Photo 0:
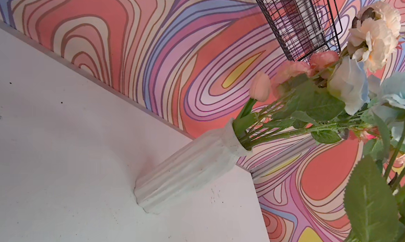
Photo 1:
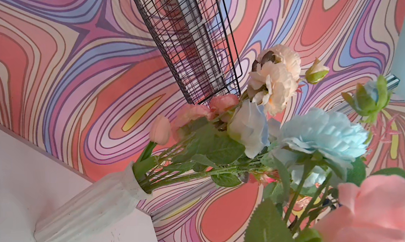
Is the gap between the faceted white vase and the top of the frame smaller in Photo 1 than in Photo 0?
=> no
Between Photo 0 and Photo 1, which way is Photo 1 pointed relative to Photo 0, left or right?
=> right
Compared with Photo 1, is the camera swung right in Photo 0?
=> no
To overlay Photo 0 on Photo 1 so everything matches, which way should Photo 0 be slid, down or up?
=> down
